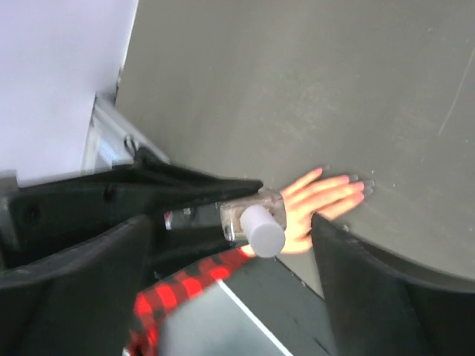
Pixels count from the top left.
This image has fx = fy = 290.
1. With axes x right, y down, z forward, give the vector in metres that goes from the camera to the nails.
(0.163, 0.004, 0.358)
